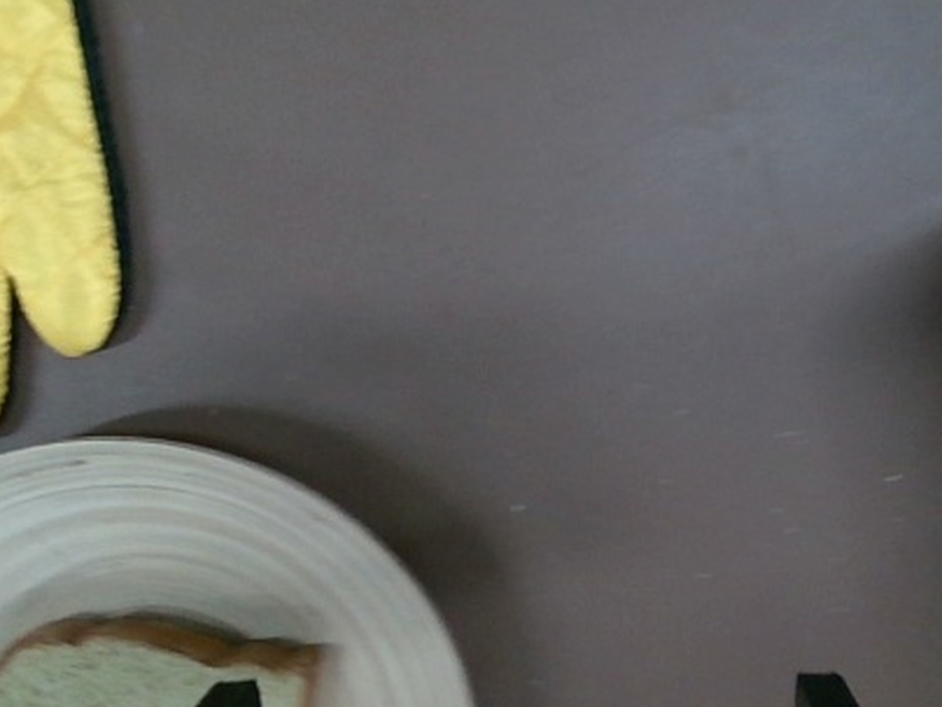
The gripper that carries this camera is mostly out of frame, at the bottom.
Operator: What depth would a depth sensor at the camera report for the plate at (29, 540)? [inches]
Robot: The depth of the plate at (29, 540) is 15.5 inches.
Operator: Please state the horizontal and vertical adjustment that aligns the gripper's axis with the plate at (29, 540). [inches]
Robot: Aligning the claw with the plate at (29, 540) in the gripper's frame takes 9.2 inches left and 1.8 inches down.
